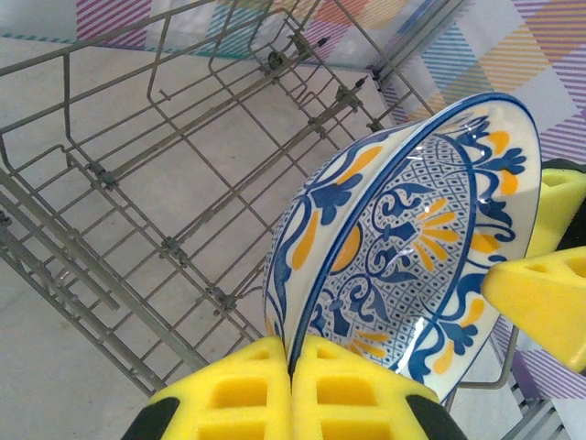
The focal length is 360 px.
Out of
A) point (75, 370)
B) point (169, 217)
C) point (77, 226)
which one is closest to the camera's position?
point (75, 370)

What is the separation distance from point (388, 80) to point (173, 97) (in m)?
0.513

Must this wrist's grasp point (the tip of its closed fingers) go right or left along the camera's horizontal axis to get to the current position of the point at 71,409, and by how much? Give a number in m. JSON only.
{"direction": "left", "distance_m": 0.198}

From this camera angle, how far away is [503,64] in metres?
0.623

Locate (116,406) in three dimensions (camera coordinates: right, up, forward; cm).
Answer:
(-16.4, -17.8, 34.2)

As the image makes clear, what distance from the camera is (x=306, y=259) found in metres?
0.080

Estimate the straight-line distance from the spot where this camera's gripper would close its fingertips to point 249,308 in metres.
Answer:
0.363

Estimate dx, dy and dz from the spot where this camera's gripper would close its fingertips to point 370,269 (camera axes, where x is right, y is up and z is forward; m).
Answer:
(0.034, 0.015, 0.059)

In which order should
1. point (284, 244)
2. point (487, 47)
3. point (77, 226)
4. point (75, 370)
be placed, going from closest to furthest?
point (284, 244) < point (75, 370) < point (77, 226) < point (487, 47)

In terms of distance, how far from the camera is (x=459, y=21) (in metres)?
0.669

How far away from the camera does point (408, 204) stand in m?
0.149

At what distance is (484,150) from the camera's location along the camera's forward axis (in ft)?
0.451

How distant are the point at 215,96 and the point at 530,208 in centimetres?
47.2

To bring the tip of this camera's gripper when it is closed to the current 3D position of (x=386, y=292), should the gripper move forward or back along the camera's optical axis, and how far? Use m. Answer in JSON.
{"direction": "forward", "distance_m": 0.063}

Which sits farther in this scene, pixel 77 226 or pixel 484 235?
pixel 77 226

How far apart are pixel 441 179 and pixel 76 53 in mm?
503

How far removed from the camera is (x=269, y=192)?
0.525m

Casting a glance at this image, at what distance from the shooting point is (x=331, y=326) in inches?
5.66

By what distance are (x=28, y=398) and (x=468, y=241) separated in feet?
1.233

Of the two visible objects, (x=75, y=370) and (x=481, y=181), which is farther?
(x=75, y=370)

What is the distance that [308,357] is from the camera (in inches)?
3.05

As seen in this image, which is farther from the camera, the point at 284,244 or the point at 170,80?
the point at 170,80

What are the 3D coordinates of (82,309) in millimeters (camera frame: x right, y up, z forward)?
(-202, -87, 352)

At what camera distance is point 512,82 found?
61.6 cm

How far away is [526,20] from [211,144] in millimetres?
552

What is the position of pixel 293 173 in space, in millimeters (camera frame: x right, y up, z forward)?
(9, 73, 558)

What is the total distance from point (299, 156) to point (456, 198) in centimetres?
43.8
